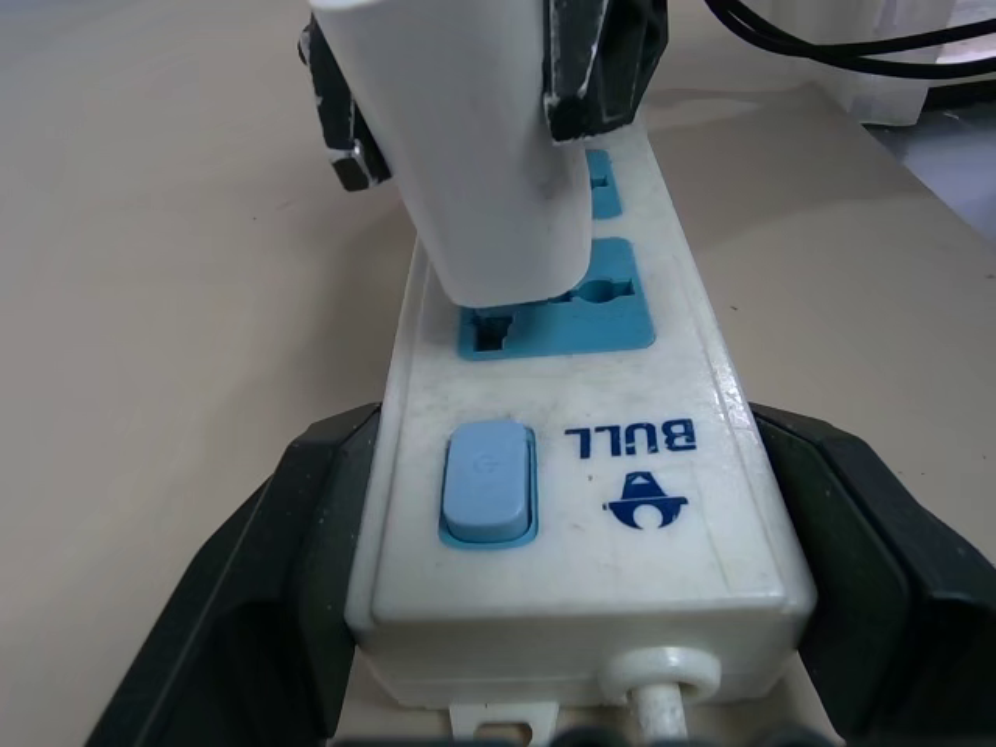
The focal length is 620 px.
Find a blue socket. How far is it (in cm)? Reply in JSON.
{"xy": [615, 304], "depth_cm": 10.8}
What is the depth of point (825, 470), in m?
0.074
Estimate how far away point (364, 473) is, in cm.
8.9
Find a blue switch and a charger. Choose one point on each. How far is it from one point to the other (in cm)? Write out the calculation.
Blue switch: pixel (486, 487), depth ~ 8.1 cm
Charger: pixel (469, 156), depth ~ 7.1 cm
Gap across the image ~ 4.1 cm
Depth gap = 8.1 - 7.1 = 1.0 cm
Distance = sqrt(gap across the image**2 + depth gap**2) = sqrt(4.1**2 + 1.0**2) = 4.2 cm
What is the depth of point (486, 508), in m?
0.079
